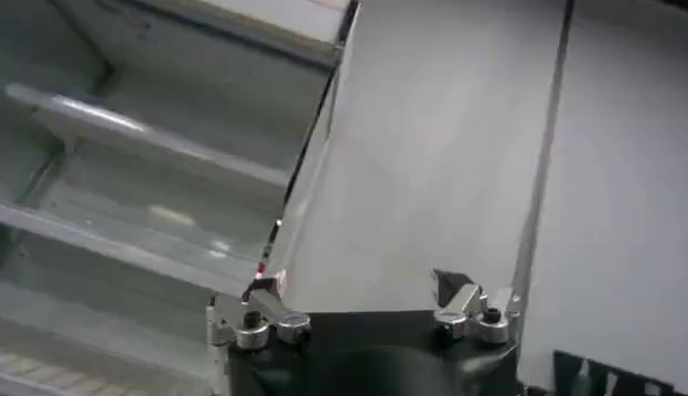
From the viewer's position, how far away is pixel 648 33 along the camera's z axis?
6.752 ft

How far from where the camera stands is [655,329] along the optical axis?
5.565ft

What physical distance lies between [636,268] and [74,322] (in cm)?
242.8

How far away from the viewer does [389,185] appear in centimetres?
171.4

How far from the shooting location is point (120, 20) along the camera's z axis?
124.9cm

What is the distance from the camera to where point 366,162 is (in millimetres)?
1725

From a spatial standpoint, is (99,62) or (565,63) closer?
(99,62)

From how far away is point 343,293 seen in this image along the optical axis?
1549 mm

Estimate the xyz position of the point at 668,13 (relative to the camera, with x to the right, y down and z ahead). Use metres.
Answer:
(1.904, -1.077, 2.102)

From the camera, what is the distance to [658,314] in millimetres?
1713

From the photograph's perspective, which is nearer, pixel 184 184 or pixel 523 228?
pixel 184 184

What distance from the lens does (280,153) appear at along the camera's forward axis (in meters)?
1.534

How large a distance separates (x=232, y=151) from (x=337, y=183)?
479mm

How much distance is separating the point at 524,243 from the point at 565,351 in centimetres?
52.5

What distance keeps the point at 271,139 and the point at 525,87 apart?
1351 mm

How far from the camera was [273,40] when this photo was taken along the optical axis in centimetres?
106.9

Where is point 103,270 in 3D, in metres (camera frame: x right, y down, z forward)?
(-0.857, 0.259, 1.303)

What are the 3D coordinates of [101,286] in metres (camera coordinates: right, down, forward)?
(-0.853, 0.311, 1.289)

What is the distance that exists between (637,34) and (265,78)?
216.1 cm

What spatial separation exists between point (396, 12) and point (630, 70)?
4.420 ft
